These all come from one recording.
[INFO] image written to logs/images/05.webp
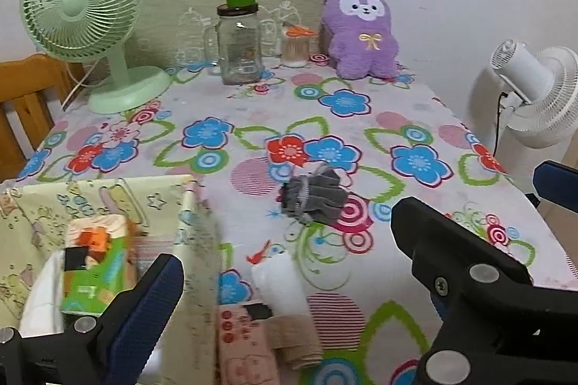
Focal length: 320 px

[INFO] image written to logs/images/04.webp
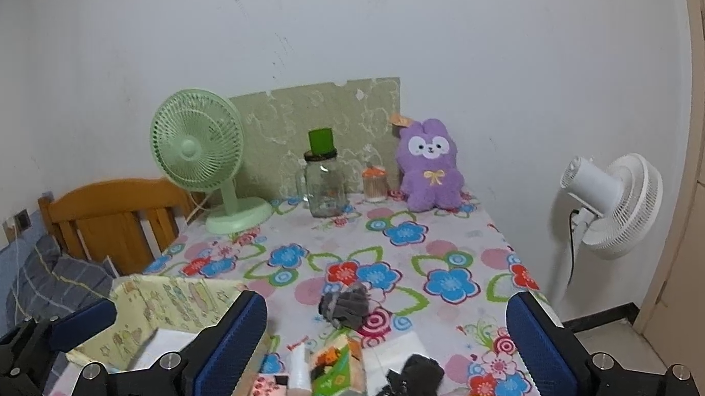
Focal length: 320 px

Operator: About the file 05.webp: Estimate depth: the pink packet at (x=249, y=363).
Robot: approximately 199 mm
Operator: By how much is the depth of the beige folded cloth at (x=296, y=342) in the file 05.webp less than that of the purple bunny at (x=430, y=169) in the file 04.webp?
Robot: 462 mm
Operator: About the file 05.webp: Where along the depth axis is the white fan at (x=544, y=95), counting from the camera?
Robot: approximately 617 mm
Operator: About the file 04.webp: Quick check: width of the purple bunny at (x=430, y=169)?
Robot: approximately 128 mm
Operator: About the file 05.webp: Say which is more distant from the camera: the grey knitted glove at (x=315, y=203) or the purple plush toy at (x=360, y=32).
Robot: the purple plush toy
